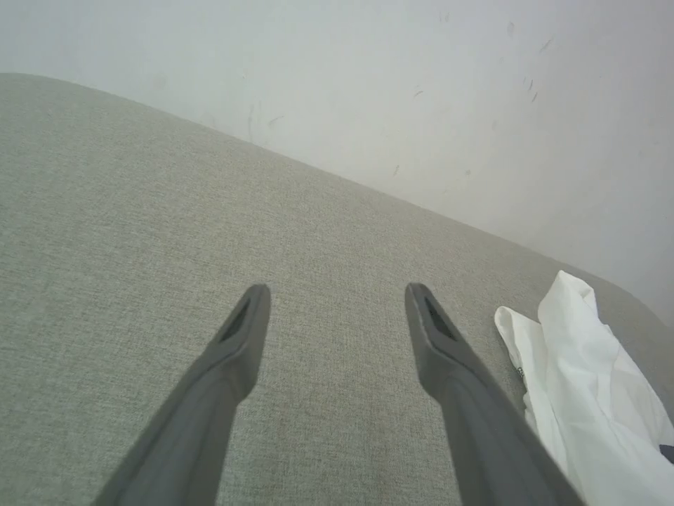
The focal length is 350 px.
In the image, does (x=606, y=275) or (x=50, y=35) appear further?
(x=606, y=275)

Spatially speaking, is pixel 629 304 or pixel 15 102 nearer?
pixel 15 102

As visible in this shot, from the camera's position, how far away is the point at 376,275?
293mm

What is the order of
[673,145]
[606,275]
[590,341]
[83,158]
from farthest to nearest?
[606,275], [673,145], [83,158], [590,341]

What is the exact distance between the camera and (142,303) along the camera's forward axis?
198mm

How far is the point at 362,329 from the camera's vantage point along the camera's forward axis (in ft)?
0.794

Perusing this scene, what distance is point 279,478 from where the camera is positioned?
0.166m

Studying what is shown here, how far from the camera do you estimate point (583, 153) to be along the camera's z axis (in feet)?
1.929

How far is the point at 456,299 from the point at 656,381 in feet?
0.953

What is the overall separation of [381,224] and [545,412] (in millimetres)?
218

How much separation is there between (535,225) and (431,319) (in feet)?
2.364

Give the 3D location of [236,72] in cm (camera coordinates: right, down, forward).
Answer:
(-15.3, -27.5, 52.1)

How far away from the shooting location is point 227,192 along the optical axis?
0.311 meters

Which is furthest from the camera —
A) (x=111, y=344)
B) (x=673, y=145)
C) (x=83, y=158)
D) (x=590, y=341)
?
(x=673, y=145)

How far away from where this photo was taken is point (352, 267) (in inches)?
11.35

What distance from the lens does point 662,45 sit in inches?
18.55

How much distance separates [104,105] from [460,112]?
19.40 inches

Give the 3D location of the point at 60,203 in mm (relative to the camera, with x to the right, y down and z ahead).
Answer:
(-185, -33, 232)

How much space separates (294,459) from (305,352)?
0.190ft

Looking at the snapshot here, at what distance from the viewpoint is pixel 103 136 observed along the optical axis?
0.316m

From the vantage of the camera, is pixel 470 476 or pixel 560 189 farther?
pixel 560 189

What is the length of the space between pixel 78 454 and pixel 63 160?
22.4cm

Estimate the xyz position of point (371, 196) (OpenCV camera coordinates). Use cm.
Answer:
(4.2, -6.9, 41.8)
